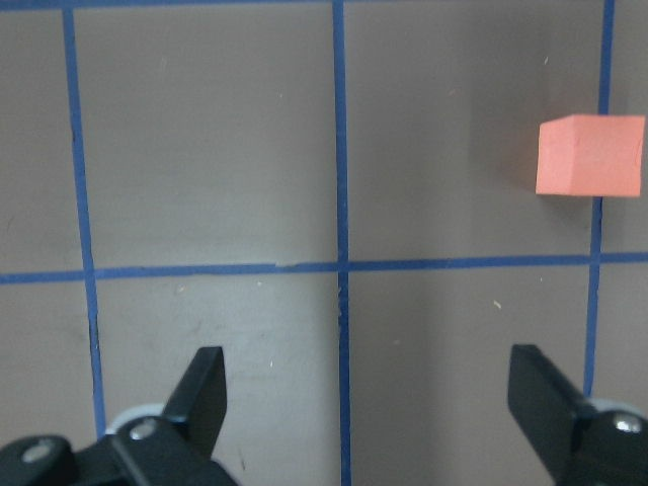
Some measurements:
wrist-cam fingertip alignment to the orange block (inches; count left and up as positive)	[-7.5, 2.5]
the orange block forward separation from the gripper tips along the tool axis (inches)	9.6
